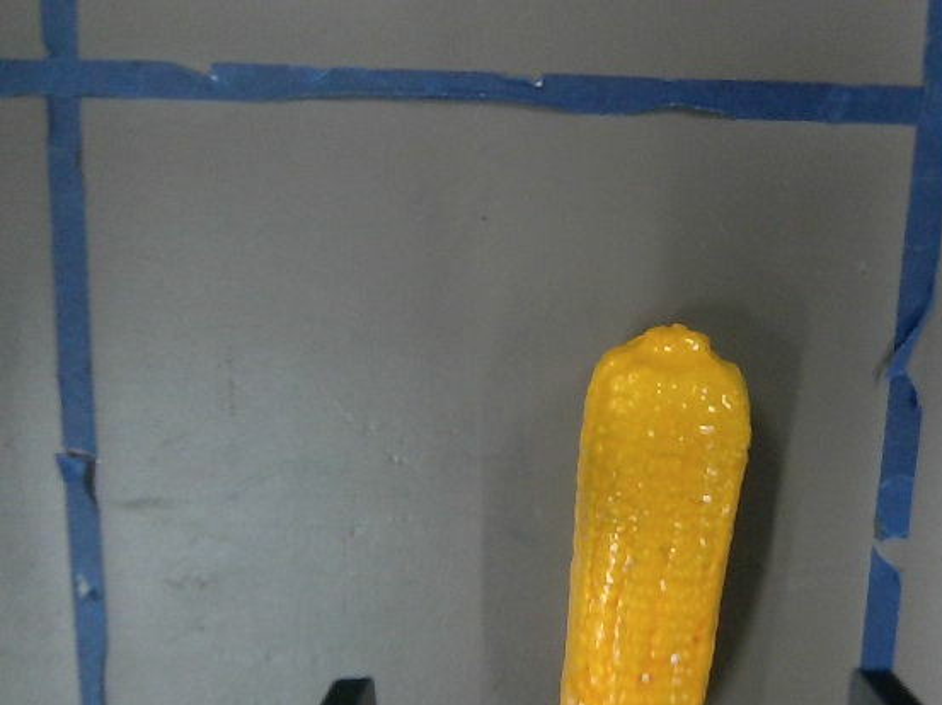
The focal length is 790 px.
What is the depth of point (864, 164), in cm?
21.0
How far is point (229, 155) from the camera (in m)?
0.214
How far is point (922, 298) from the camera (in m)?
0.215
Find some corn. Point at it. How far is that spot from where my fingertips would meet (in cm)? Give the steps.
Where the fingertips would meet: pixel (608, 699), depth ≈ 16.0 cm
Corn: pixel (665, 443), depth ≈ 18.5 cm
Ahead = object depth − fingertip depth = 18.5 − 16.0 = 2.5 cm
Right of the fingertips ≈ 1.5 cm
Down from the fingertips ≈ -5.1 cm
Distance = √(ahead² + right² + down²) = √(2.5² + 1.5² + (-5.1)²) = 5.9 cm
